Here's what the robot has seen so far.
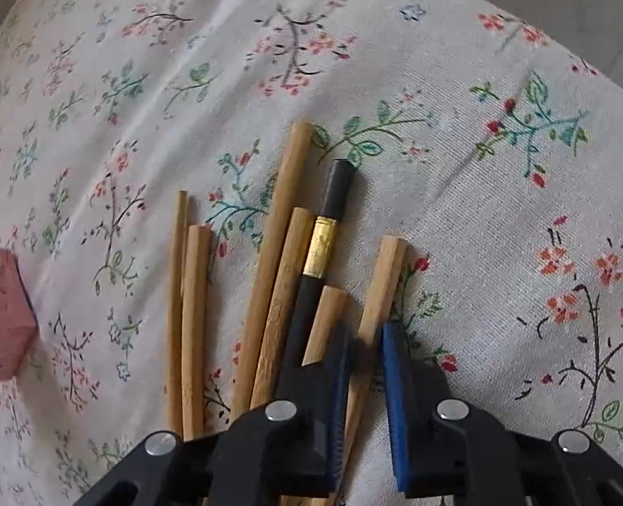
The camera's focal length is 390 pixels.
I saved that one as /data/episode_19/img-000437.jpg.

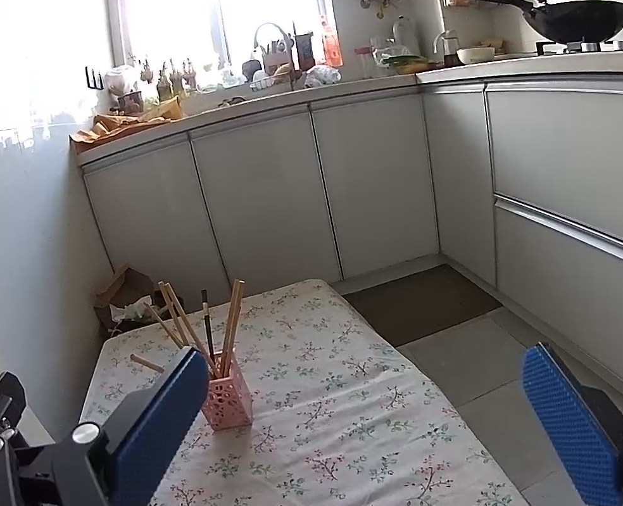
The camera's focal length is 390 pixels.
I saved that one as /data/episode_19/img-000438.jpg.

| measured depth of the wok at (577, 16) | 26.7 inches |
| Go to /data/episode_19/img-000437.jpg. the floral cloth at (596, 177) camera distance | 4.0 inches |
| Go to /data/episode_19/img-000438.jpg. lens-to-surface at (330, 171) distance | 50.8 inches |
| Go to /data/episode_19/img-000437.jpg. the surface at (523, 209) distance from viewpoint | 4.3 inches |
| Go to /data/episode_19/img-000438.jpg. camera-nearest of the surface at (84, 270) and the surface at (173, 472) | the surface at (173, 472) |
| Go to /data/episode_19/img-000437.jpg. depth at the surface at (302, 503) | 5.0 inches |
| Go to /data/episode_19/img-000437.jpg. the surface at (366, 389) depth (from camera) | 4.8 inches |
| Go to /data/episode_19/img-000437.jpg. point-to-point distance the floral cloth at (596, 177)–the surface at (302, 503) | 6.2 inches |
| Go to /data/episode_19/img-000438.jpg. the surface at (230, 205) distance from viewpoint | 49.7 inches |
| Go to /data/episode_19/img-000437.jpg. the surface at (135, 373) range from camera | 6.4 inches |
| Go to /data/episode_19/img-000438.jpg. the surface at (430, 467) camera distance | 16.2 inches |
